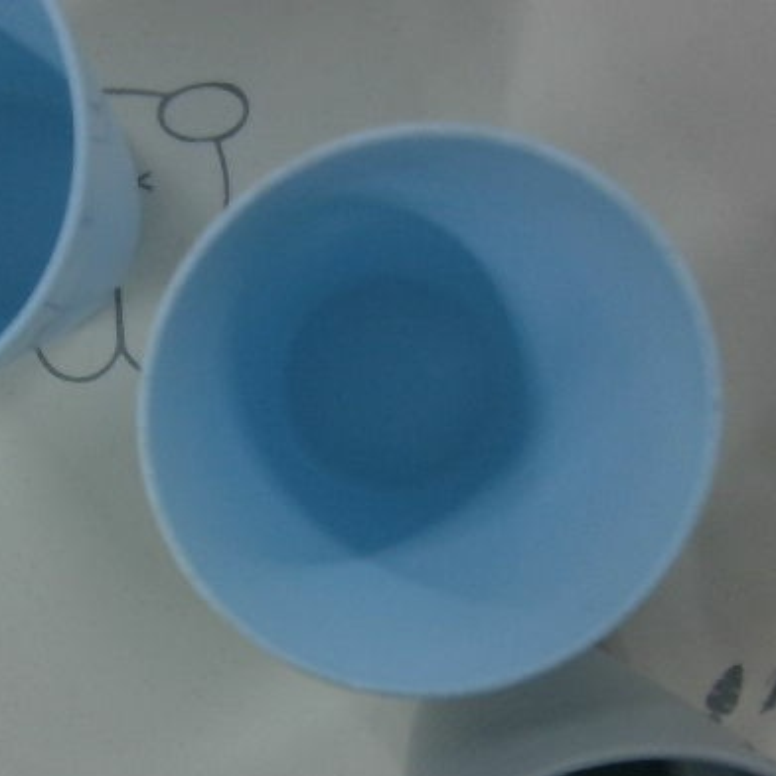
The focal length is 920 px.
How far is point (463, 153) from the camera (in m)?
0.120
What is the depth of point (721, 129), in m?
0.190
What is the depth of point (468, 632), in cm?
14.0
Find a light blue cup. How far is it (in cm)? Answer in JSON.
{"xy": [431, 405], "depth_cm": 20.0}
